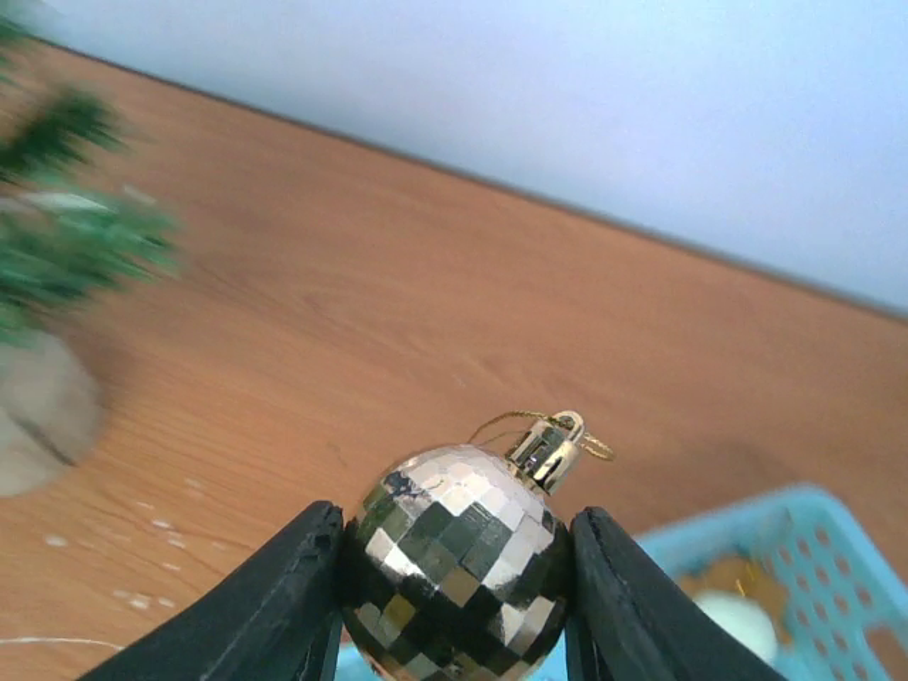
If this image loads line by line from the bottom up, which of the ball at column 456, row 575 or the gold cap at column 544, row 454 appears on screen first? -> the ball
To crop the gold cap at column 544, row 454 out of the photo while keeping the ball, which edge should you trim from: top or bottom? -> top
